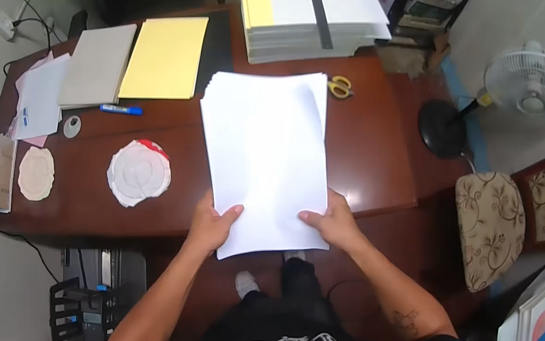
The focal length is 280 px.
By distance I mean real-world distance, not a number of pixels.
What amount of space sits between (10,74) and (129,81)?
65.5cm

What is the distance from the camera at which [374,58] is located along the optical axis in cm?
73.2

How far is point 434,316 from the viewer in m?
0.33

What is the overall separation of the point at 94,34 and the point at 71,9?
623mm

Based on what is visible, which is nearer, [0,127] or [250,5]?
[250,5]

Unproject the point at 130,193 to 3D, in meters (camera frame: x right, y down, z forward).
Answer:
(-0.339, 0.061, 0.618)

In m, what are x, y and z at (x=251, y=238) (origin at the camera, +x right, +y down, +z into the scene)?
(-0.035, 0.122, 0.496)

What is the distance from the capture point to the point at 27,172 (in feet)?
2.01

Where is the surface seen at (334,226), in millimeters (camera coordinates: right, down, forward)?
(100, 89, 442)

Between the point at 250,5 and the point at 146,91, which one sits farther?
the point at 146,91

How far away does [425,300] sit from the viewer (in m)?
0.35

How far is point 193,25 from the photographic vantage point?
0.73 m

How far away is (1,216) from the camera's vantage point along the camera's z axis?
1.927 feet

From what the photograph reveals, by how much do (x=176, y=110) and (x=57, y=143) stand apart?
392 millimetres

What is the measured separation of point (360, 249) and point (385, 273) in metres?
0.06

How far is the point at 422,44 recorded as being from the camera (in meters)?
1.50

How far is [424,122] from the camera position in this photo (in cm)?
144.3

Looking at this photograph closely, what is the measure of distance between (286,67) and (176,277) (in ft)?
1.86

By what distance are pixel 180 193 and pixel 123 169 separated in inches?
6.31

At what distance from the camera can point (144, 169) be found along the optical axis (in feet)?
2.06
